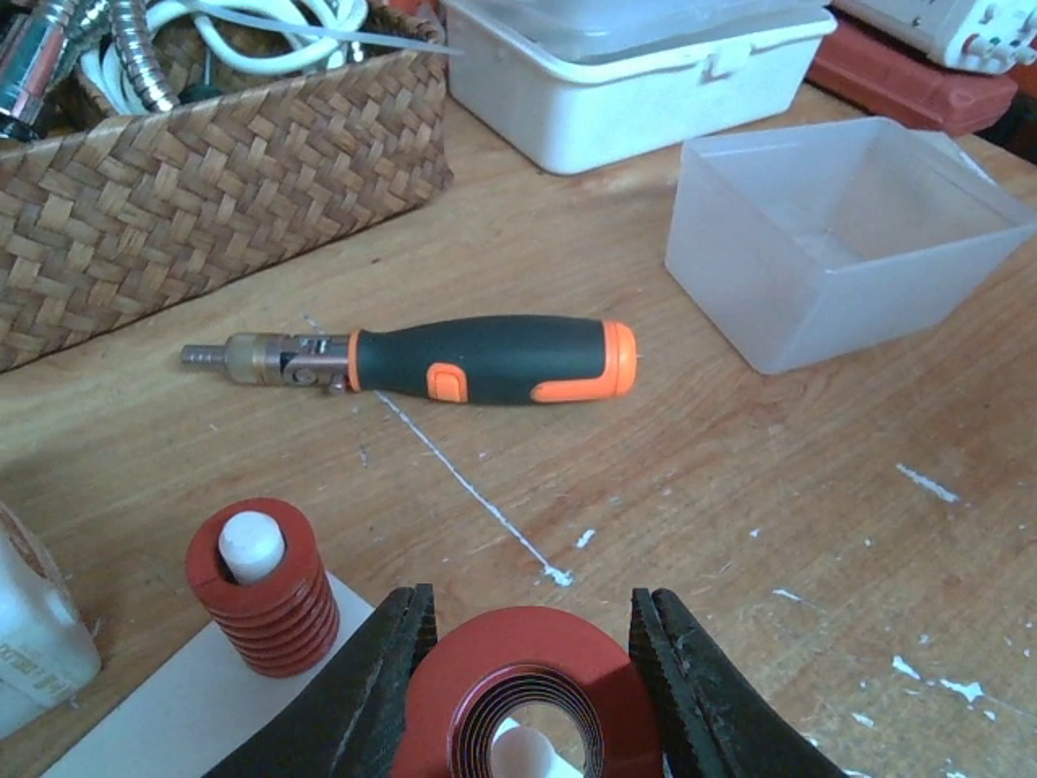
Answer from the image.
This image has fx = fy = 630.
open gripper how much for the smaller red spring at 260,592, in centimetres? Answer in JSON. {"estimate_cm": 2.9}
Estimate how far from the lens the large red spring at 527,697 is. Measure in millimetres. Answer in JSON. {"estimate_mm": 83}
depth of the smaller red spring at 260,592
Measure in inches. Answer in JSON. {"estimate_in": 5.8}
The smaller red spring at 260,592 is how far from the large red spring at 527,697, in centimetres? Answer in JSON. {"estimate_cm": 9.0}
